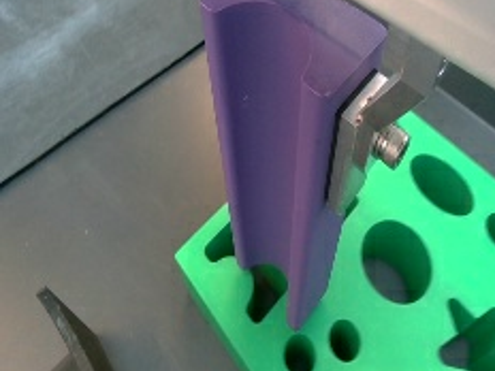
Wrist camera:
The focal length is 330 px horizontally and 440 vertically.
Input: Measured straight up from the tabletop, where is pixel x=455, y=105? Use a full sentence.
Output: Pixel x=455, y=105 is 0.0cm above the tabletop.
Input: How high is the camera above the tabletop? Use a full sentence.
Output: The camera is 26.8cm above the tabletop.
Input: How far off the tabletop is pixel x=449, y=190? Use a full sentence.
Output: Measured up from the tabletop, pixel x=449, y=190 is at 3.0cm.
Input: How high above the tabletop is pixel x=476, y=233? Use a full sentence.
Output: Relative to the tabletop, the height of pixel x=476, y=233 is 4.8cm.
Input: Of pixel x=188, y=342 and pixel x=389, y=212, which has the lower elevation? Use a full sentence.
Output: Of pixel x=188, y=342 and pixel x=389, y=212, pixel x=188, y=342 is lower.
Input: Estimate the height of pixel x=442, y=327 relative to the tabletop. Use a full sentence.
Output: Pixel x=442, y=327 is 4.8cm above the tabletop.
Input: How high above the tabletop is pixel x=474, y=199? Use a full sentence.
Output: Pixel x=474, y=199 is 4.8cm above the tabletop.
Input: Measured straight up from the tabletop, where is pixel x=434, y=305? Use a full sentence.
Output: Measured up from the tabletop, pixel x=434, y=305 is at 4.8cm.
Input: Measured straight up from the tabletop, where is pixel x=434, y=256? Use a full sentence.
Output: Pixel x=434, y=256 is 4.8cm above the tabletop.
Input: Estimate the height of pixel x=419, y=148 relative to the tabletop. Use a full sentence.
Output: Pixel x=419, y=148 is 4.8cm above the tabletop.
